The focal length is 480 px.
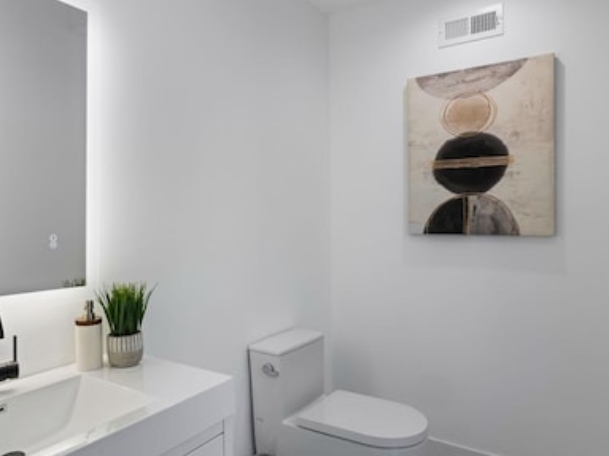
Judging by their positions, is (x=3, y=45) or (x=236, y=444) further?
(x=236, y=444)

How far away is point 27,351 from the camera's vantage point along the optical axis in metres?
1.32

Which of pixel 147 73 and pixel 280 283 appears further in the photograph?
pixel 280 283

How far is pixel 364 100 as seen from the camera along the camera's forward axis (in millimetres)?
2682

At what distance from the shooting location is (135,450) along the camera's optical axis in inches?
41.1

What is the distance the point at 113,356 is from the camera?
141 cm

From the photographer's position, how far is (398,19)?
2.56m

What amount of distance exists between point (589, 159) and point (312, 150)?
1.31 metres

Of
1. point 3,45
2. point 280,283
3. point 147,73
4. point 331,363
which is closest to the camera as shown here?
point 3,45

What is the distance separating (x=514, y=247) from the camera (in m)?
2.32

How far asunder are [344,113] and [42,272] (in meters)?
1.88

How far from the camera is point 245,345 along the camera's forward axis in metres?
2.15

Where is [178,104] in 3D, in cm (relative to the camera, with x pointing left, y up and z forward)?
(49, 48, 180)

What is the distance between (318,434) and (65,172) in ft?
4.60

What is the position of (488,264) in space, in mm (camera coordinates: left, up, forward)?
(-888, -173, 2374)

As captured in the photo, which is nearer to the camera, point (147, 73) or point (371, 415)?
point (147, 73)

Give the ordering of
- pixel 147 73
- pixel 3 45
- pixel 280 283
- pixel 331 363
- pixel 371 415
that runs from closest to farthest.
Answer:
pixel 3 45
pixel 147 73
pixel 371 415
pixel 280 283
pixel 331 363

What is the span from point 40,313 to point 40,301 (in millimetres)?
36

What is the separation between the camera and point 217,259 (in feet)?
6.54

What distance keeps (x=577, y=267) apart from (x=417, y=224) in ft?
2.40

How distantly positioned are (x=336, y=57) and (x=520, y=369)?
1.90 meters

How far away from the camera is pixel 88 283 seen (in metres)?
1.48

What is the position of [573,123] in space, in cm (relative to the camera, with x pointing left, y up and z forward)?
(-119, 47, 218)
